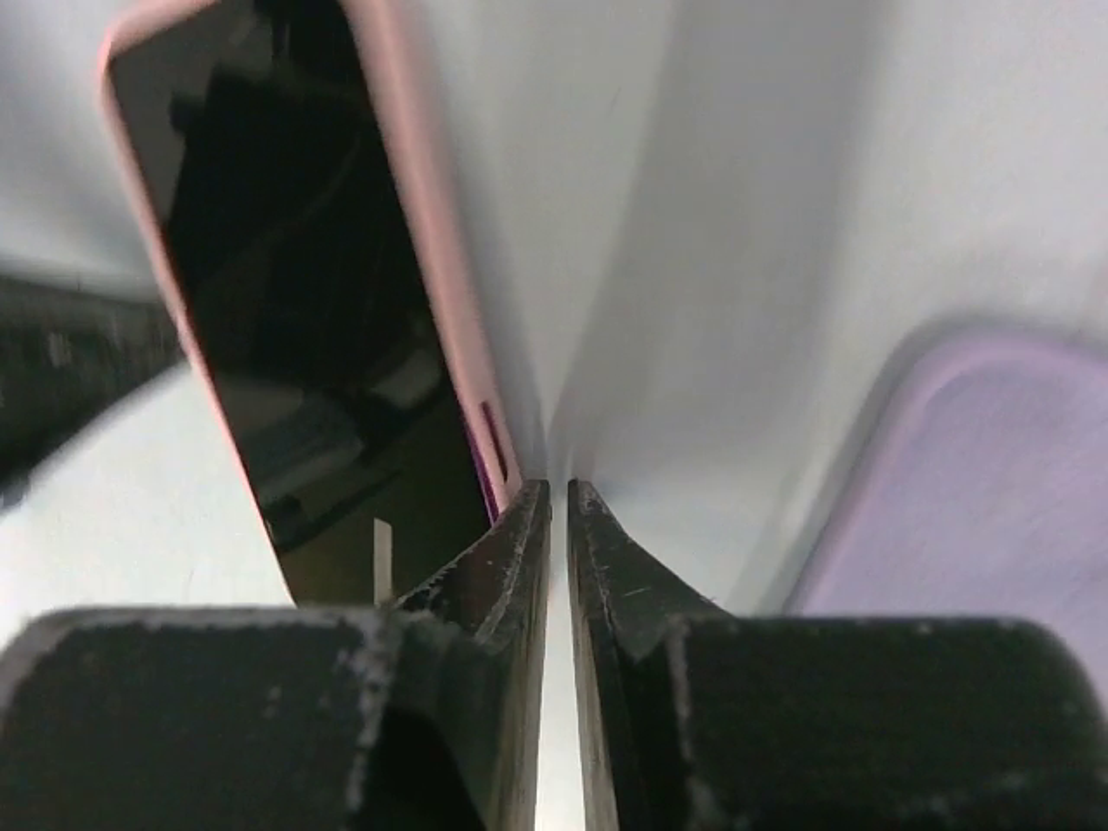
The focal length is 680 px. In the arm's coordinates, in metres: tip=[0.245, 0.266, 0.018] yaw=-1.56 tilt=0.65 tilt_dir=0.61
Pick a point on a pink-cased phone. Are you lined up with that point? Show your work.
Pink-cased phone: at (383, 30)
Spot straight below the gripper: (562, 490)
Gap right in the picture ≈ -0.032 m
Gap up in the picture ≈ 0.092 m
Picture right, in the arm's axes = (cos(yaw), sin(yaw)) = (cos(-1.56), sin(-1.56)) = (0.011, -1.000)
Picture up, in the arm's axes = (-sin(yaw), cos(yaw)) = (1.000, 0.011)
Move = gap right * picture right + gap up * picture up = -0.032 * (0.011, -1.000) + 0.092 * (1.000, 0.011) = (0.092, 0.033) m
Goal = tip + move = (0.245, 0.266) + (0.092, 0.033) = (0.337, 0.299) m
Distance to move = sqrt(0.092^2 + 0.033^2) = 0.098 m
Lined up (within 0.02 m)? 0.098 >= 0.02, so no
